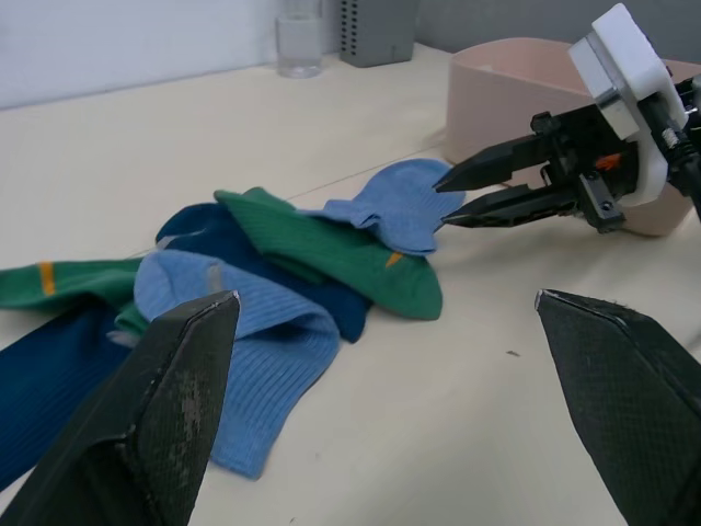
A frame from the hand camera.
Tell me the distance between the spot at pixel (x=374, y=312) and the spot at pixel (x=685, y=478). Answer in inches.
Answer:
approx. 8.5 inches
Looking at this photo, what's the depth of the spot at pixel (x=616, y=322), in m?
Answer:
approx. 0.073 meters
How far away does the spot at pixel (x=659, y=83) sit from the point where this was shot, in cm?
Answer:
approx. 19.2 centimeters
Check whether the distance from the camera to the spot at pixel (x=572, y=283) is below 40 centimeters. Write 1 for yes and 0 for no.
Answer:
1
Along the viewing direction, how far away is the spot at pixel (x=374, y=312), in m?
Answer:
approx. 0.272 meters
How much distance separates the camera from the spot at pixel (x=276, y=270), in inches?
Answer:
approx. 11.0 inches
